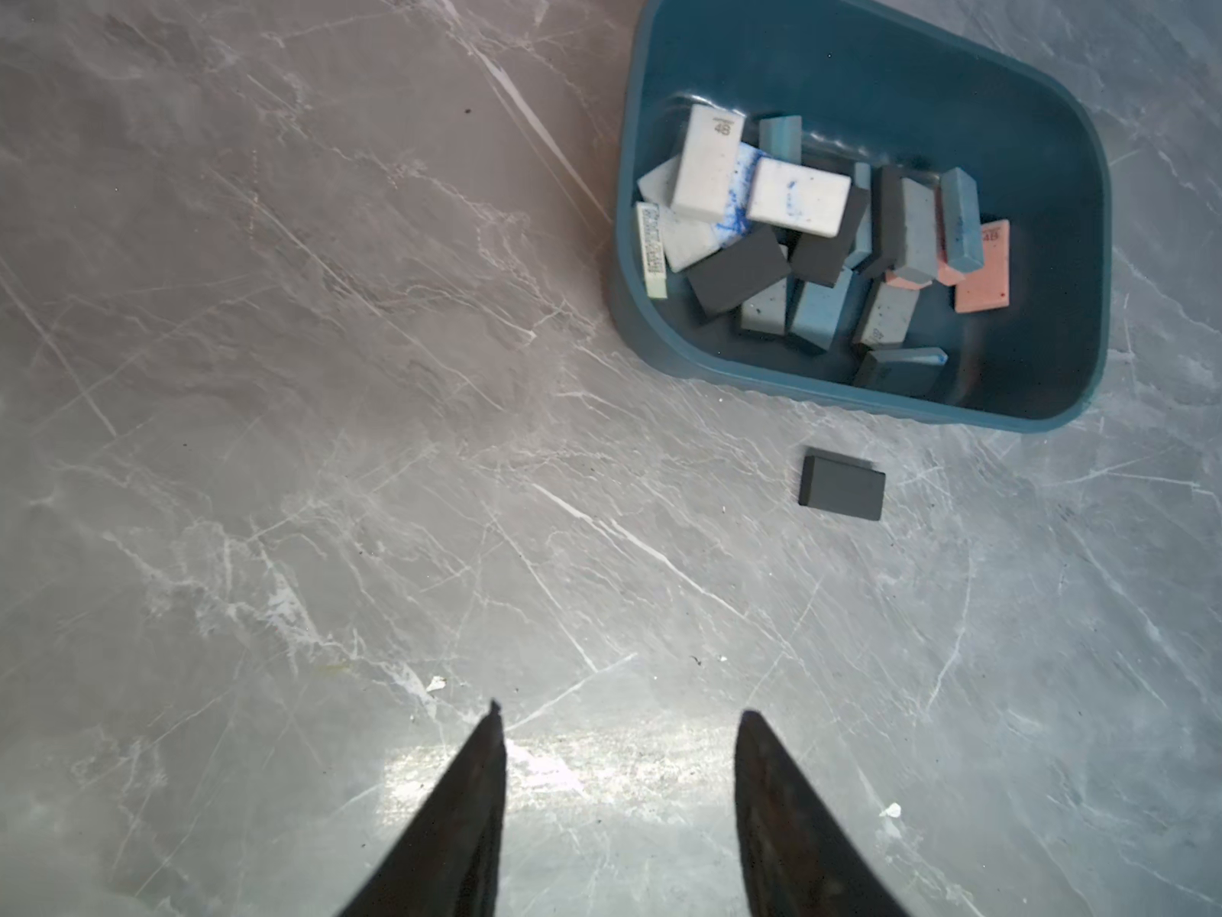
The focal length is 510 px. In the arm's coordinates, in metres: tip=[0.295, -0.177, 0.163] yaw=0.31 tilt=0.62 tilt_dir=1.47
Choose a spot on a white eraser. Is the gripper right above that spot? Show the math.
White eraser: at (708, 163)
Going straight down, the gripper lands at: (538, 598)
Gap right in the image ≈ 0.070 m
Gap up in the image ≈ 0.185 m
Image right, in the arm's axes = (cos(yaw), sin(yaw)) = (cos(0.31), sin(0.31)) = (0.952, 0.305)
Image up, in the arm's axes = (-sin(yaw), cos(yaw)) = (-0.305, 0.952)
Move = gap right · image right + gap up · image up = 0.070 · (0.952, 0.305) + 0.185 · (-0.305, 0.952) = (0.010, 0.197) m
Goal = tip + move = (0.295, -0.177) + (0.010, 0.197) = (0.305, 0.020) m
Distance to move = √(0.010² + 0.197²) = 0.197 m
Lined up (within 0.02 m)? 0.197 ≥ 0.02, so no
